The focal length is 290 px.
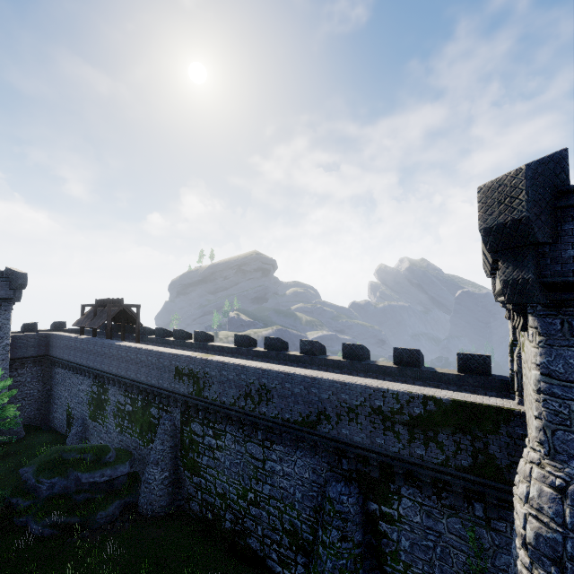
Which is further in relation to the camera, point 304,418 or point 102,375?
point 102,375

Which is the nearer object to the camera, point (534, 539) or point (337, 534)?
point (534, 539)

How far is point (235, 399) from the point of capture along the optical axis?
1622cm

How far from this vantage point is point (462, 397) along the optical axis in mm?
10312

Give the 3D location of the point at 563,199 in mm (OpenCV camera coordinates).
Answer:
(6263, -1979, 6496)

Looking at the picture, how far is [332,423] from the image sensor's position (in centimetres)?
1280

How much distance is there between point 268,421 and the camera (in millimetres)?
14891

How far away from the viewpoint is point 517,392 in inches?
379

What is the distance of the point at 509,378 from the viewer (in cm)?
1238

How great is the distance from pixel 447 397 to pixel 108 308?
28346mm

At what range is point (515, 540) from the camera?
24.8 ft

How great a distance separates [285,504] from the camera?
14.6m

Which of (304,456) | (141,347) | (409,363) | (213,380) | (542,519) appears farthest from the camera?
(141,347)

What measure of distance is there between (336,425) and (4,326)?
115 feet

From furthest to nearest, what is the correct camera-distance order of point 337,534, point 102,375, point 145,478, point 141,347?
point 102,375 → point 141,347 → point 145,478 → point 337,534

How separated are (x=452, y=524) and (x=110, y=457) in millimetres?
21226

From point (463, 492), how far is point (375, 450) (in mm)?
3137

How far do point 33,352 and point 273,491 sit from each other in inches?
1315

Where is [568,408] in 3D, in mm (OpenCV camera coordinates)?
(6533, 2823, 6668)

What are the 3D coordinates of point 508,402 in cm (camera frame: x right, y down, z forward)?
(761, 395, 984)

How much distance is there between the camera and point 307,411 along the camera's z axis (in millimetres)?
13562

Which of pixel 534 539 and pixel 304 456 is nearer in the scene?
pixel 534 539

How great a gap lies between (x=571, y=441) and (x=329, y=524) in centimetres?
973
